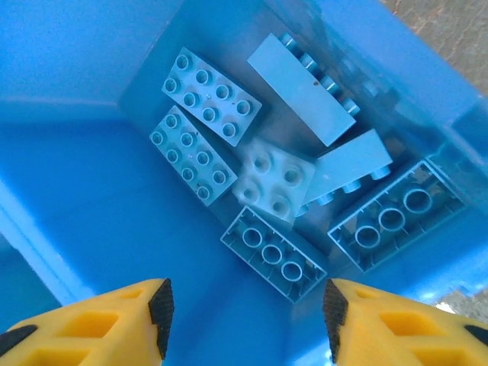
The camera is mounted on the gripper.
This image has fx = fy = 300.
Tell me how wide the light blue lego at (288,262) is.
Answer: roughly 3.5 centimeters
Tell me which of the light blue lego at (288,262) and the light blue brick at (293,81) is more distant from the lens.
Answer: The light blue lego is the more distant one.
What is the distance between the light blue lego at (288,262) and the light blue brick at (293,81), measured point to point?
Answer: Estimated: 10.7 centimeters.
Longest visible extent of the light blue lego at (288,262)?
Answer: Maybe 6.7 centimeters.
